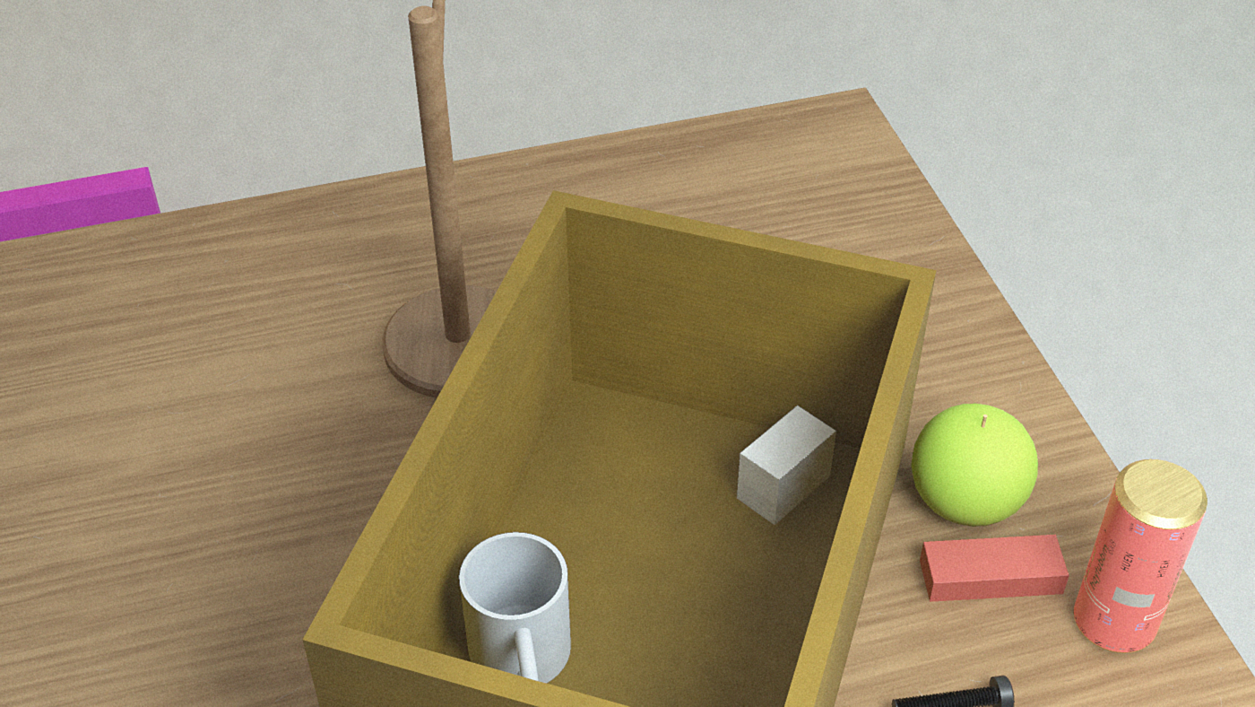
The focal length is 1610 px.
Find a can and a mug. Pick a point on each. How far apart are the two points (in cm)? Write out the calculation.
Can: pixel (1138, 554), depth ≈ 95.1 cm
Mug: pixel (515, 589), depth ≈ 103.0 cm
Difference in the image plane ≈ 37.6 cm
Depth difference = 103.0 - 95.1 = 7.9 cm
Distance = sqrt(difference in the image plane^2 + depth difference^2) = sqrt(37.6^2 + 7.9^2) = 38.4 cm
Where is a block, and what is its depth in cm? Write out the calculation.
Position in the image: (785, 465)
Edge pixels: (742, 502), (829, 426)
Size in pixels = sqrt((829 - 742)^2 + (502 - 426)^2) = 116 px
True size ≈ 7.8 cm
Distance = focal length * true size / size in pixels = 1610 * 7.8 / 116 = 108.3 cm
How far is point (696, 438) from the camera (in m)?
1.148
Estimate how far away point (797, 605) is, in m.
1.046
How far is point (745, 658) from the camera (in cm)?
101.8
